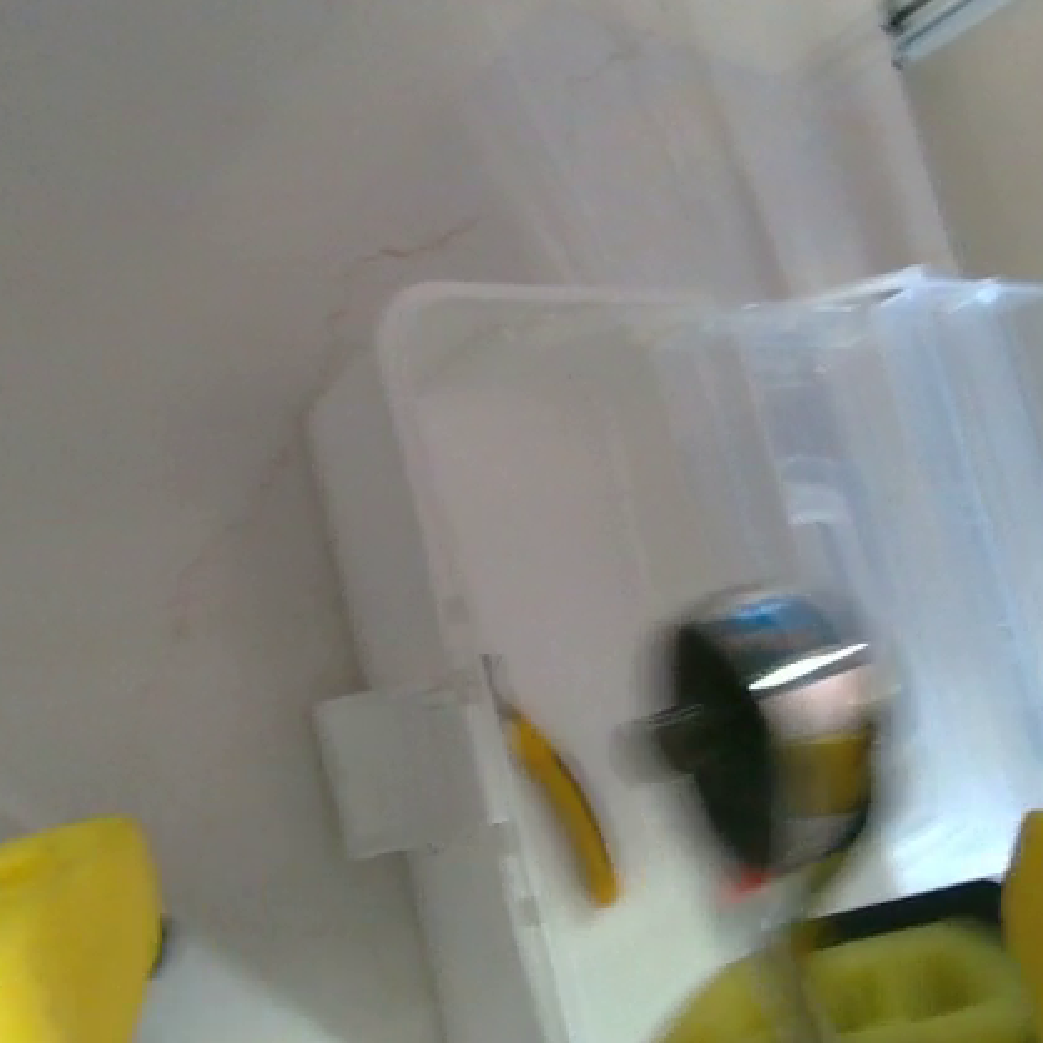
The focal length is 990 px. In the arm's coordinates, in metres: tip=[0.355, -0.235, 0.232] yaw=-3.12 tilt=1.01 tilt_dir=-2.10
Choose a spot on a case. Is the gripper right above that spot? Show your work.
Case: pixel (417, 530)
Going straight down, the gripper lands at: (52, 876)
Error right in the picture ~ 0.064 m
Error up in the picture ~ 0.089 m
Picture right, in the arm's axes = (cos(yaw), sin(yaw)) = (cos(-3.12), sin(-3.12)) = (-1.000, -0.022)
Picture up, in the arm's axes = (-sin(yaw), cos(yaw)) = (0.022, -1.000)
Move = error right * picture right + error up * picture up = 0.064 * (-1.000, -0.022) + 0.089 * (0.022, -1.000) = (-0.062, -0.090) m
New position = tip + move = (0.355, -0.235) + (-0.062, -0.090) = (0.293, -0.325) m
Distance to move = sqrt((-0.062)**2 + (-0.090)**2) = 0.109 m
Lined up (within 0.02 m)? 0.109 >= 0.02, so no
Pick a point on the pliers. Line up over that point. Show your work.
Pliers: pixel (562, 809)
Going straight down, the gripper lands at: (52, 876)
Error right in the picture ~ 0.162 m
Error up in the picture ~ 0.022 m
Picture right, in the arm's axes = (cos(yaw), sin(yaw)) = (cos(-3.12), sin(-3.12)) = (-1.000, -0.022)
Picture up, in the arm's axes = (-sin(yaw), cos(yaw)) = (0.022, -1.000)
Move = error right * picture right + error up * picture up = 0.162 * (-1.000, -0.022) + 0.022 * (0.022, -1.000) = (-0.162, -0.026) m
New position = tip + move = (0.355, -0.235) + (-0.162, -0.026) = (0.193, -0.261) m
Distance to move = sqrt((-0.162)**2 + (-0.026)**2) = 0.164 m
Already lined up (within 0.02 m)? 0.164 >= 0.02, so no
